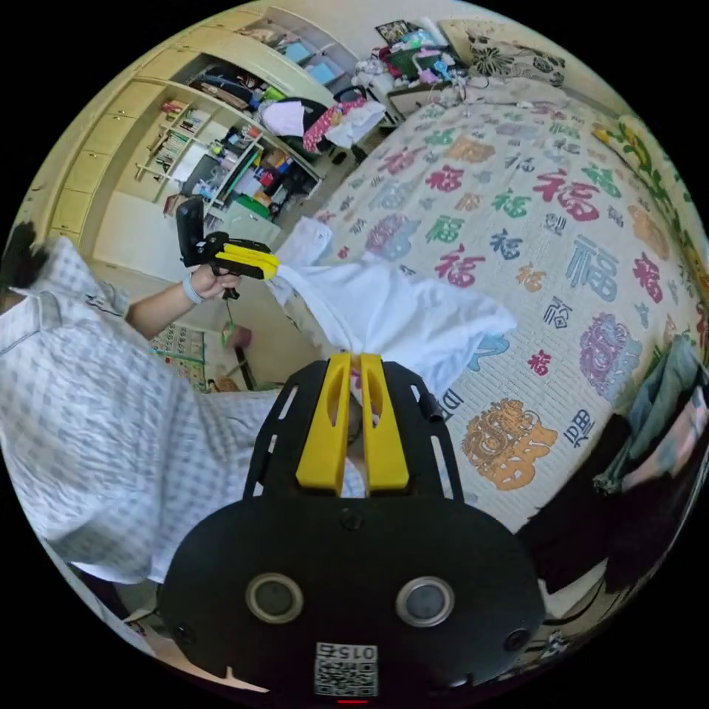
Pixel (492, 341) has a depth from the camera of thirty-eight centimetres.
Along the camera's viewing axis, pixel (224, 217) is one hundred sixty-five centimetres out.
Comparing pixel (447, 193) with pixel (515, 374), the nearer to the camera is pixel (515, 374).
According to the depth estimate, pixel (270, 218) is two hundred seventeen centimetres from the camera.
